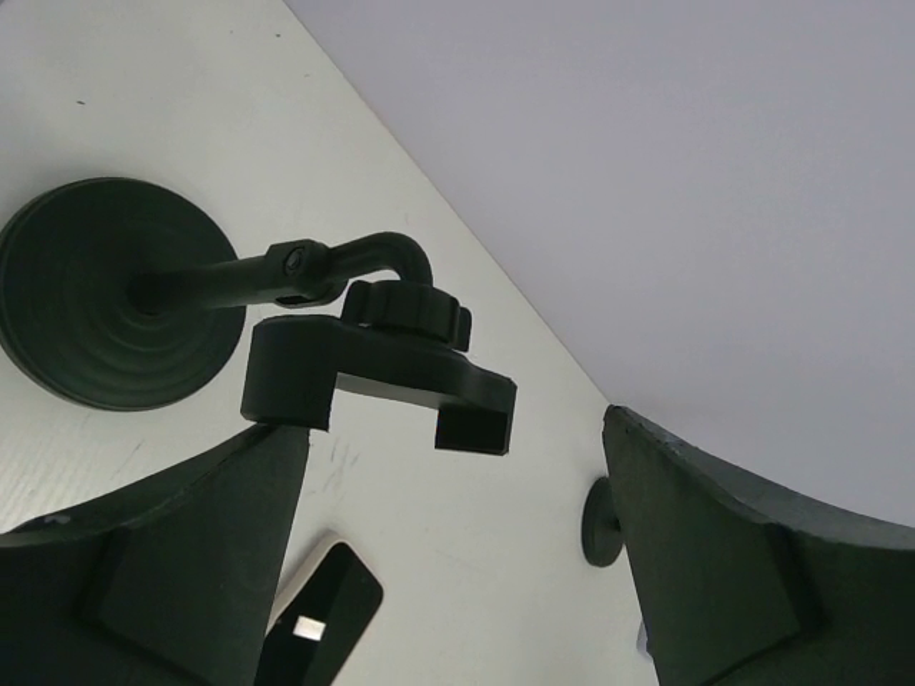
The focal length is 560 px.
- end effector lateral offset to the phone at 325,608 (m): 0.088 to the left
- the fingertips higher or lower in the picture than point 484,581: higher
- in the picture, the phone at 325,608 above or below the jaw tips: below
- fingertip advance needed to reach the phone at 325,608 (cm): 2.0
